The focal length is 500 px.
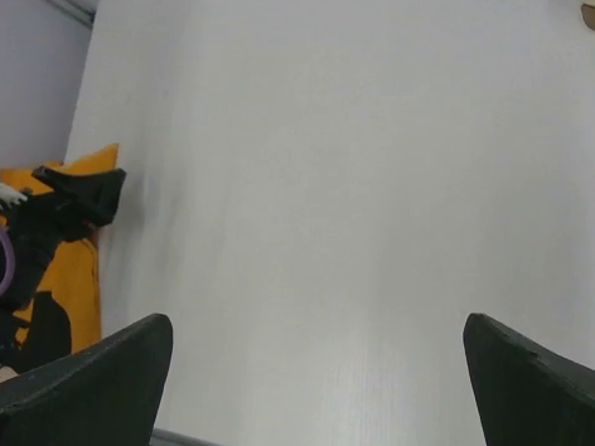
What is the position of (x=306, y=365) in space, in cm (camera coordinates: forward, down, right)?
(45.8, 13.4, 0.9)

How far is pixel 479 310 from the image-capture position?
374 mm

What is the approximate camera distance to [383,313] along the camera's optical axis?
0.424m

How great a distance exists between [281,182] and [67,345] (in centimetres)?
41.6

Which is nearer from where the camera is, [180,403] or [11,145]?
[180,403]

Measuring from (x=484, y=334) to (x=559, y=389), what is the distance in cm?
4.2

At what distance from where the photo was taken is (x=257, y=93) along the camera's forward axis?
60.2cm

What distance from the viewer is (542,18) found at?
0.406 m

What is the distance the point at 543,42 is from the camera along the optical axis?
1.313ft

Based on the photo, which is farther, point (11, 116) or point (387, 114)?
point (11, 116)

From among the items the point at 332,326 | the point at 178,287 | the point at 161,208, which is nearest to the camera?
the point at 332,326

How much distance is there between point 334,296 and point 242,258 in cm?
13.1

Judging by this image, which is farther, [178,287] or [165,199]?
[165,199]

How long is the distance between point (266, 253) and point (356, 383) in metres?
0.170

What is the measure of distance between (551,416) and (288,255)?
1.384 ft

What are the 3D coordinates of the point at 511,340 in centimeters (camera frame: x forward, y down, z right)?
(11.2, 2.8, 5.0)

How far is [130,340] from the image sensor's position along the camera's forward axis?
11.8 centimetres

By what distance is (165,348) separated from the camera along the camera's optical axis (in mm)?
142

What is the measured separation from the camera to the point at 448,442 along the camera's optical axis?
0.362 m

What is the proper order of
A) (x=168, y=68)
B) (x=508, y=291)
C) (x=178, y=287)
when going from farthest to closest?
(x=168, y=68), (x=178, y=287), (x=508, y=291)

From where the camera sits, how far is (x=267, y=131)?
22.56 inches

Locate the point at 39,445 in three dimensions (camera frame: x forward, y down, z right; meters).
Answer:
(0.080, 0.036, -0.042)

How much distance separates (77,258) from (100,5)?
1.615ft
